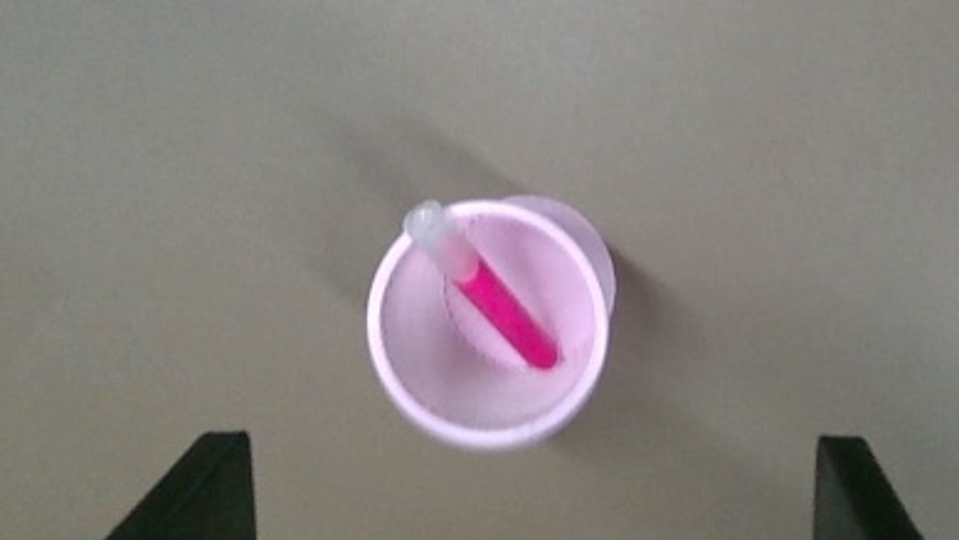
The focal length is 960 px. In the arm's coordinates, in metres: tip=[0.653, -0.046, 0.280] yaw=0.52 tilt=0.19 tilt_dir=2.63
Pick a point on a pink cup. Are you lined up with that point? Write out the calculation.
Pink cup: at (457, 380)
Where the gripper would land: (632, 315)
Error right in the picture ≈ -0.070 m
Error up in the picture ≈ -0.021 m
Picture right, in the arm's axes = (cos(yaw), sin(yaw)) = (cos(0.52), sin(0.52)) = (0.868, 0.497)
Picture up, in the arm's axes = (-sin(yaw), cos(yaw)) = (-0.497, 0.868)
Move = error right * picture right + error up * picture up = -0.070 * (0.868, 0.497) + (-0.021) * (-0.497, 0.868) = (-0.050, -0.053) m
Goal = tip + move = (0.653, -0.046) + (-0.050, -0.053) = (0.603, -0.099) m
Length of the move = sqrt((-0.050)^2 + (-0.053)^2) = 0.073 m
Lined up (within 0.02 m)? 0.073 >= 0.02, so no
